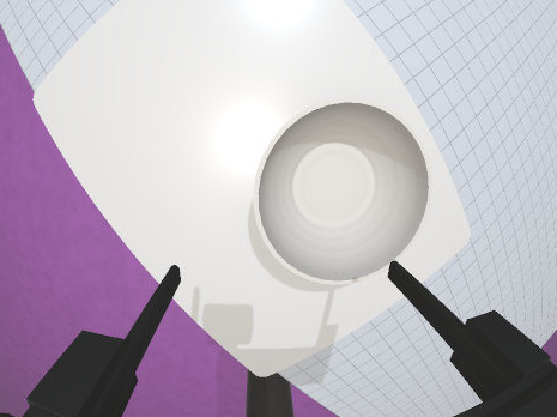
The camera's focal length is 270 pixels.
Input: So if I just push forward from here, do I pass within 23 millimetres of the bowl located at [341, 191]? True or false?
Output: False.
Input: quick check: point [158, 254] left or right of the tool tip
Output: left
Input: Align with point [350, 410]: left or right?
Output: right
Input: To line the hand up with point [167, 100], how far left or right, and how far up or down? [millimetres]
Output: 82 left, then 95 up
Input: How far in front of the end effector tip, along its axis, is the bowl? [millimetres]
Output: 78
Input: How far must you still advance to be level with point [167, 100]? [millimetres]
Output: 81
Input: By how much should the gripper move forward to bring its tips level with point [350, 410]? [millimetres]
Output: 93
